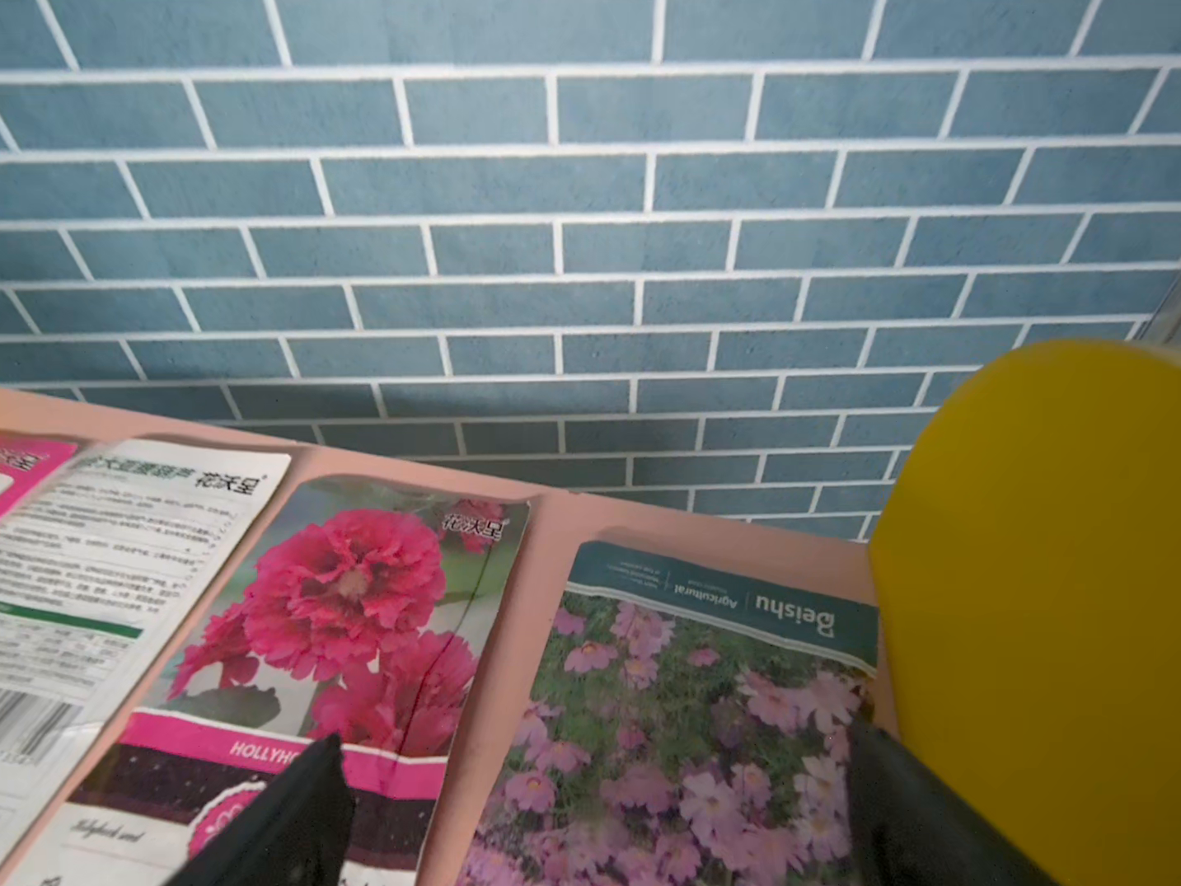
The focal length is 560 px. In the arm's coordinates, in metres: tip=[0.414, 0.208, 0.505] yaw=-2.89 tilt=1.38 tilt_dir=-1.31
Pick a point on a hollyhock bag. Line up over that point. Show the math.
Hollyhock bag: pixel (365, 609)
Where the gripper would land: below the picture
Gap right in the picture ≈ -0.089 m
Gap up in the picture ≈ 0.090 m
Picture right, in the arm's axes = (cos(yaw), sin(yaw)) = (cos(-2.89), sin(-2.89)) = (-0.969, -0.249)
Picture up, in the arm's axes = (-sin(yaw), cos(yaw)) = (0.249, -0.969)
Move = gap right × picture right + gap up × picture up = -0.089 × (-0.969, -0.249) + 0.090 × (0.249, -0.969) = (0.109, -0.065) m
Target = tip + move = (0.414, 0.208) + (0.109, -0.065) = (0.523, 0.143) m
Length of the move = √(0.109² + (-0.065)²) = 0.127 m
Lined up to begin with (within 0.02 m)? 0.127 ≥ 0.02, so no
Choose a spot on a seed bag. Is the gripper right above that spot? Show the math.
Seed bag: pixel (691, 696)
Where the gripper would land: below the picture
Gap right in the picture ≈ 0.035 m
Gap up in the picture ≈ 0.060 m
Picture right, in the arm's axes = (cos(yaw), sin(yaw)) = (cos(-2.89), sin(-2.89)) = (-0.969, -0.249)
Picture up, in the arm's axes = (-sin(yaw), cos(yaw)) = (0.249, -0.969)
Move = gap right × picture right + gap up × picture up = 0.035 × (-0.969, -0.249) + 0.060 × (0.249, -0.969) = (-0.019, -0.067) m
Target = tip + move = (0.414, 0.208) + (-0.019, -0.067) = (0.395, 0.141) m
Length of the move = √((-0.019)² + (-0.067)²) = 0.070 m
Lined up (within 0.02 m)? 0.070 ≥ 0.02, so no
